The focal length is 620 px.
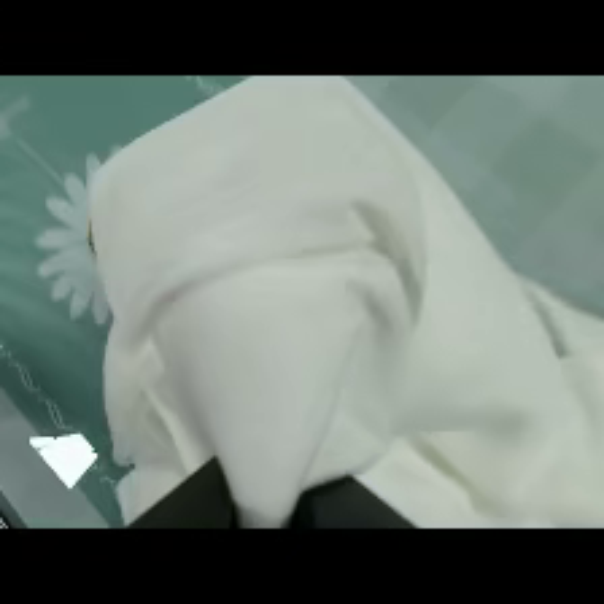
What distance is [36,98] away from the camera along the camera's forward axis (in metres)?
0.411

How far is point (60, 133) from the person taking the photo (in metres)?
0.412

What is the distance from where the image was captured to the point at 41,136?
41.2 centimetres
